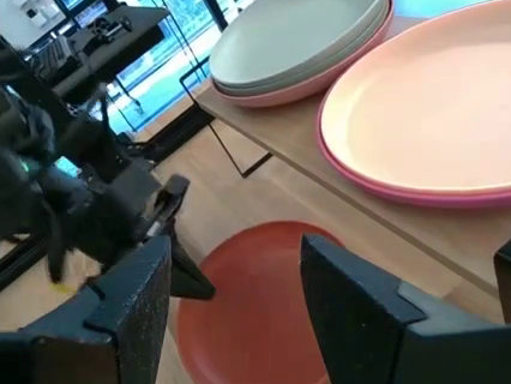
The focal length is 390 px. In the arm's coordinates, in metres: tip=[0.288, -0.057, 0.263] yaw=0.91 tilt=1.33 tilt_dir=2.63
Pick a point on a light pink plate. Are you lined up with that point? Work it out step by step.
Light pink plate: pixel (449, 115)
Spot straight below the gripper: below the picture
Error right in the picture ≈ 0.113 m
Error up in the picture ≈ 0.153 m
Picture right, in the arm's axes = (cos(yaw), sin(yaw)) = (cos(0.91), sin(0.91)) = (0.614, 0.790)
Picture up, in the arm's axes = (-sin(yaw), cos(yaw)) = (-0.790, 0.614)
Move = error right × picture right + error up × picture up = 0.113 × (0.614, 0.790) + 0.153 × (-0.790, 0.614) = (-0.051, 0.183) m
Target = tip + move = (0.288, -0.057) + (-0.051, 0.183) = (0.237, 0.126) m
Length of the move = √((-0.051)² + 0.183²) = 0.190 m
Lined up (within 0.02 m)? 0.190 ≥ 0.02, so no
